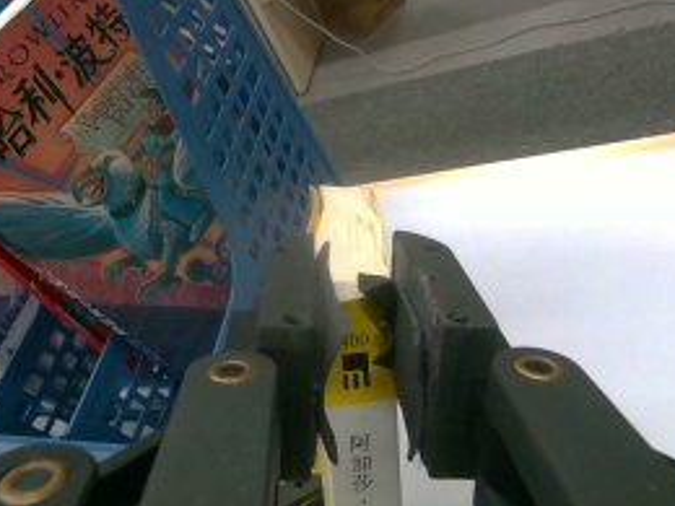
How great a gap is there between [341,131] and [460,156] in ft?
1.312

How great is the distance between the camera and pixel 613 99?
1.311m

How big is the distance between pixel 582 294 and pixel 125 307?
0.869ft

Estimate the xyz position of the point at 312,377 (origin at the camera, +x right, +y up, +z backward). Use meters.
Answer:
(-0.004, -0.017, -0.078)

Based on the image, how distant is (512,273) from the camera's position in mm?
360

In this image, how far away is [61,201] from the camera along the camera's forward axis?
0.941 feet

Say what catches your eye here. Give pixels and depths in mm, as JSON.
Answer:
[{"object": "blue rack", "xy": [234, 125], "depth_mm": 327}]

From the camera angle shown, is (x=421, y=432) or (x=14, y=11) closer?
(x=421, y=432)

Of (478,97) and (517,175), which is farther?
(478,97)

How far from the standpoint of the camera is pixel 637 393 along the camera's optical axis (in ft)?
0.957

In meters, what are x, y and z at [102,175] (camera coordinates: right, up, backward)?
(-0.132, 0.044, -0.308)

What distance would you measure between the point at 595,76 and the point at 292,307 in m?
1.498

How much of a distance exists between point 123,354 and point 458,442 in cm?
30.0

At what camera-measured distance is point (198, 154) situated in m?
0.294

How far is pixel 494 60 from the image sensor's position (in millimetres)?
1548

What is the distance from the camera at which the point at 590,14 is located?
1526 mm

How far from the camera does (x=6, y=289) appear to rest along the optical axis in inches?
14.17

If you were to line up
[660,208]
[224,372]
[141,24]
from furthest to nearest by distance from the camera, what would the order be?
[660,208]
[141,24]
[224,372]
